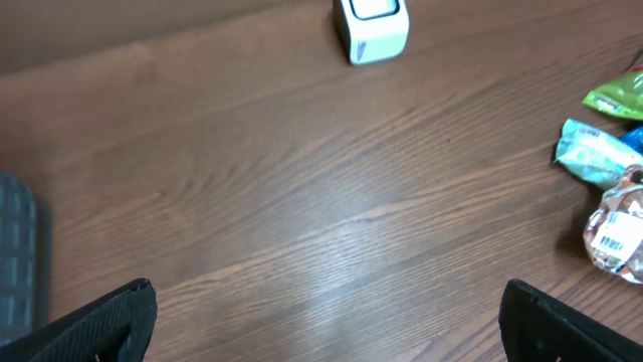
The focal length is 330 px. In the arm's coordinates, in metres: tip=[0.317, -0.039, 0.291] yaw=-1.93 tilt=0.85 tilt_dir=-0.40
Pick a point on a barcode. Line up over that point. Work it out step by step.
Barcode: at (608, 241)
Where the gripper would land: (310, 311)
Gap right in the picture ≈ 0.332 m
Gap up in the picture ≈ 0.074 m
Picture right, in the arm's axes = (cos(yaw), sin(yaw)) = (cos(-1.93), sin(-1.93)) = (-0.352, -0.936)
Picture up, in the arm's axes = (-sin(yaw), cos(yaw)) = (0.936, -0.352)
Move = gap right · picture right + gap up · picture up = 0.332 · (-0.352, -0.936) + 0.074 · (0.936, -0.352) = (-0.048, -0.337) m
Target = tip + move = (0.317, -0.039) + (-0.048, -0.337) = (0.269, -0.376) m
Length of the move = √((-0.048)² + (-0.337)²) = 0.340 m
Lined up already (within 0.02 m)? 0.340 ≥ 0.02, so no
